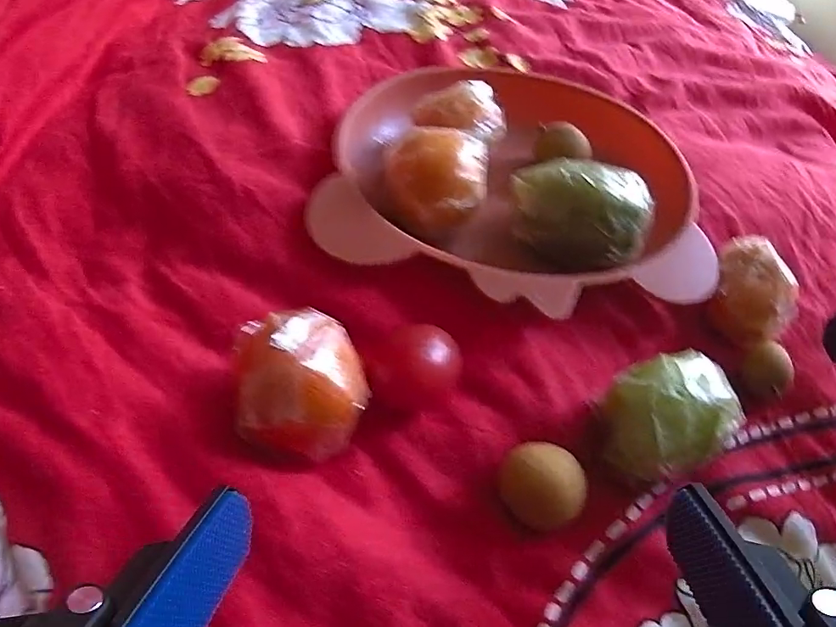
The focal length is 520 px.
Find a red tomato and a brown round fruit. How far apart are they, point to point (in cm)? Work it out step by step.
Red tomato: pixel (416, 358), depth ≈ 15.4 cm
Brown round fruit: pixel (543, 498), depth ≈ 14.4 cm
Gap in the image plane ≈ 5.4 cm
Depth gap = 15.4 - 14.4 = 1.0 cm
Straight-line distance = √(gap in the image plane² + depth gap²) = √(5.4² + 1.0²) = 5.5 cm
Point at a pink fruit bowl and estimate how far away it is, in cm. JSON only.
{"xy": [660, 148], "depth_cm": 22.6}
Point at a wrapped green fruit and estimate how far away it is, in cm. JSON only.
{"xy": [669, 413], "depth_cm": 14.3}
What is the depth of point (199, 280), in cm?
17.3
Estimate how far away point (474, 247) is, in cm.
19.5
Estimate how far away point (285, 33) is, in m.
0.270
